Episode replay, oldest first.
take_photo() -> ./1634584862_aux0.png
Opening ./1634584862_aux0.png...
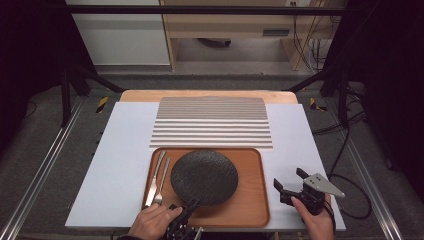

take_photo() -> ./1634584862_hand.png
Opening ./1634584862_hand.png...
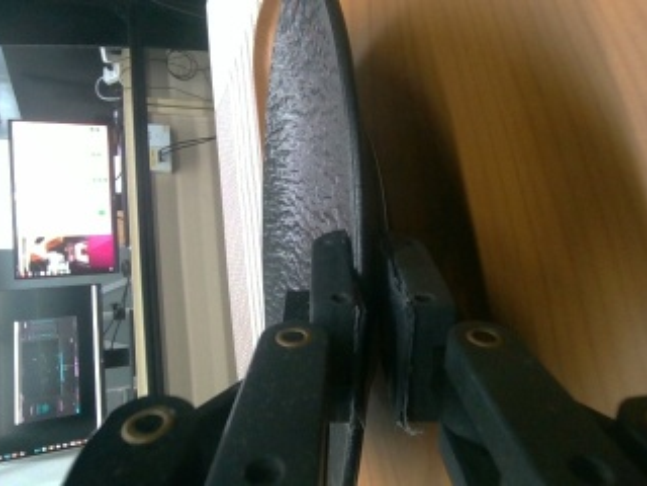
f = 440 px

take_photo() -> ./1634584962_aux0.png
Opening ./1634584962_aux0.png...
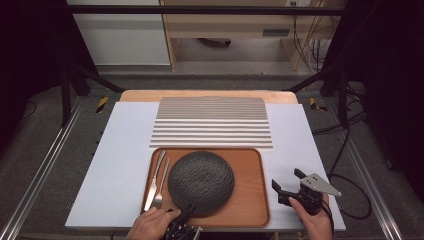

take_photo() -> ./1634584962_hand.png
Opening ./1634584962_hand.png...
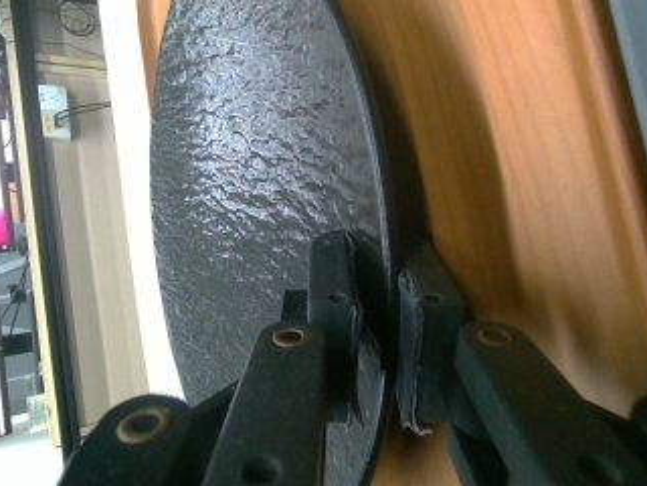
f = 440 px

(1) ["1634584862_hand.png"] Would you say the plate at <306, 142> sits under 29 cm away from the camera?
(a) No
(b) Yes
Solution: (b) Yes
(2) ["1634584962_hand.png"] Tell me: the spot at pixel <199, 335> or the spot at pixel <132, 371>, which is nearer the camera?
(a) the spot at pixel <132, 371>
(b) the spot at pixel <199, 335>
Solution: (b) the spot at pixel <199, 335>
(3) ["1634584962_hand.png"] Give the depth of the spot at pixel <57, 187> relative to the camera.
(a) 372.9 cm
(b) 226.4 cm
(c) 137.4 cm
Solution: (c) 137.4 cm
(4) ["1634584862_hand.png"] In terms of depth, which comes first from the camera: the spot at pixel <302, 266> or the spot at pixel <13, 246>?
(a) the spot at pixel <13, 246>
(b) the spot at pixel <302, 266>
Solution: (b) the spot at pixel <302, 266>
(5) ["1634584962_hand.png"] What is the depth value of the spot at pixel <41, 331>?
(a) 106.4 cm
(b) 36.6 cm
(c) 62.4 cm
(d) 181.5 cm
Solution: (a) 106.4 cm
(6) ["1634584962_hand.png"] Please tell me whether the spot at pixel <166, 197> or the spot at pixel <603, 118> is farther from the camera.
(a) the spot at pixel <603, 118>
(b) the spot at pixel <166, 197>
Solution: (b) the spot at pixel <166, 197>
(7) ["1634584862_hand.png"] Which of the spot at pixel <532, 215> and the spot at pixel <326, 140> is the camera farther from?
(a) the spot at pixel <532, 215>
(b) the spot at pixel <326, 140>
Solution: (b) the spot at pixel <326, 140>
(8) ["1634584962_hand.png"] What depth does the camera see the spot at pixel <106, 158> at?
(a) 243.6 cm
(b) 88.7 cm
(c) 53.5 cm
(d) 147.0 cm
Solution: (d) 147.0 cm
